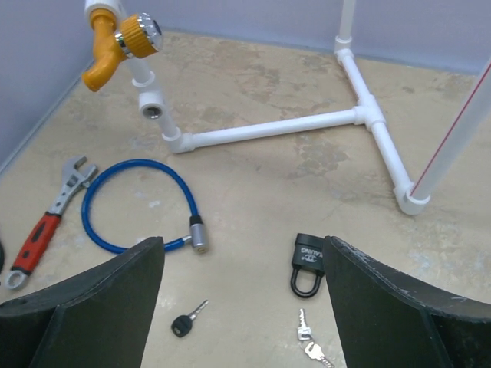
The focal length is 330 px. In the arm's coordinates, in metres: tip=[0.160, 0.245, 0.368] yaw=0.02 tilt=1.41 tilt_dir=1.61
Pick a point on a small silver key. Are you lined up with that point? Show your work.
Small silver key: pixel (304, 333)
Going straight down, the gripper lands at: (280, 357)
Offset right in the image ≈ 0.033 m
Offset up in the image ≈ 0.028 m
Image right, in the arm's axes = (cos(yaw), sin(yaw)) = (cos(0.02), sin(0.02)) = (1.000, 0.020)
Image up, in the arm's axes = (-sin(yaw), cos(yaw)) = (-0.020, 1.000)
Move = offset right × image right + offset up × image up = 0.033 × (1.000, 0.020) + 0.028 × (-0.020, 1.000) = (0.032, 0.029) m
Goal = tip + move = (0.160, 0.245) + (0.032, 0.029) = (0.192, 0.274) m
Length of the move = √(0.032² + 0.029²) = 0.043 m
Lined up (within 0.02 m)? 0.043 ≥ 0.02, so no
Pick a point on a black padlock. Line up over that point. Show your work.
Black padlock: pixel (308, 257)
Going straight down, the gripper lands at: (280, 357)
Offset right in the image ≈ 0.049 m
Offset up in the image ≈ 0.125 m
Image right, in the arm's axes = (cos(yaw), sin(yaw)) = (cos(0.02), sin(0.02)) = (1.000, 0.020)
Image up, in the arm's axes = (-sin(yaw), cos(yaw)) = (-0.020, 1.000)
Move = offset right × image right + offset up × image up = 0.049 × (1.000, 0.020) + 0.125 × (-0.020, 1.000) = (0.046, 0.126) m
Goal = tip + move = (0.160, 0.245) + (0.046, 0.126) = (0.206, 0.371) m
Length of the move = √(0.046² + 0.126²) = 0.134 m
Lined up already (within 0.02 m)? 0.134 ≥ 0.02, so no
